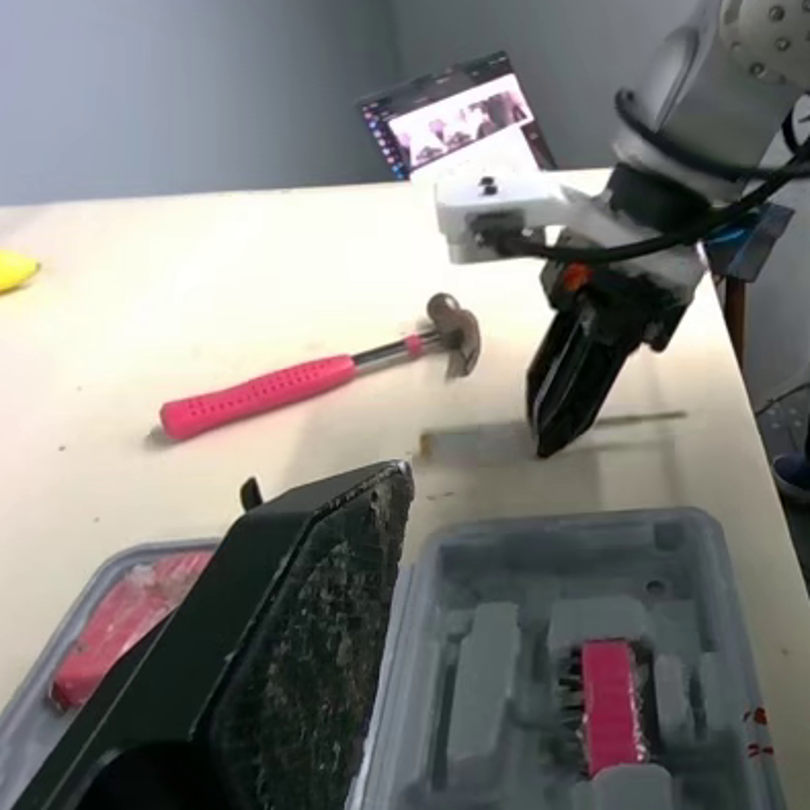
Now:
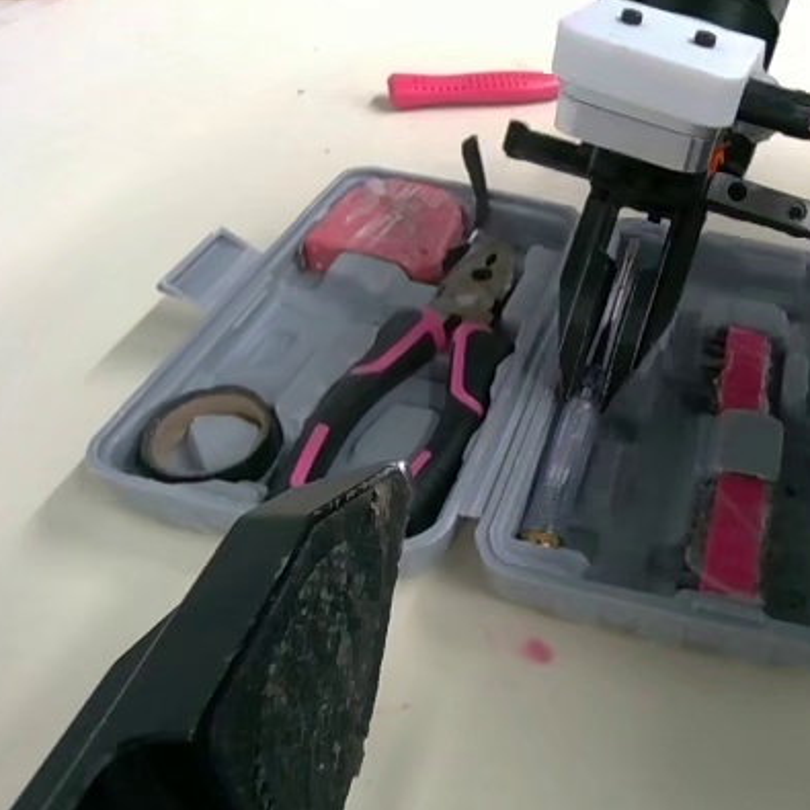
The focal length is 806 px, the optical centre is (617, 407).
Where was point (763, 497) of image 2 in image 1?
out of view
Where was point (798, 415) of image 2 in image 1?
[683, 740]
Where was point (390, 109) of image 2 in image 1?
[169, 442]
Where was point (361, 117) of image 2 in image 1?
[135, 461]
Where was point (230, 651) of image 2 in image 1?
on the gripper
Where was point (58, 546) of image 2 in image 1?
out of view
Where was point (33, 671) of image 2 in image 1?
out of view
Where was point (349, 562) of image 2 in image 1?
on the gripper
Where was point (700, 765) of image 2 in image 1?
out of view
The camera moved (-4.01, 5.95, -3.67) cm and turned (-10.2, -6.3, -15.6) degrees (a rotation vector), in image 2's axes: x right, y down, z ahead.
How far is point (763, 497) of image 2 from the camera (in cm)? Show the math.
Same point in image 1: out of view, so can't triangulate
Estimated depth: about 25.5 cm
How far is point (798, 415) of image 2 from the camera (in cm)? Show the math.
Same point in image 1: (683, 740)
Lens distortion: small
Corrected for the turn = (683, 740) rotated by (10.2, 6.3, 15.6) degrees = (697, 602)
Parallax in y = 602 - 415 = 187 px
Pixels from centre = 602 - 407 = 195 px
Depth = (focal length * move down - pixels from centre * move ahead) / parallax = (806 * 5.95 - 195 * (-3.67)) / 187 = (4795.7 - (-715.65)) / 187 = 5511.35 / 187 = 29.5 cm
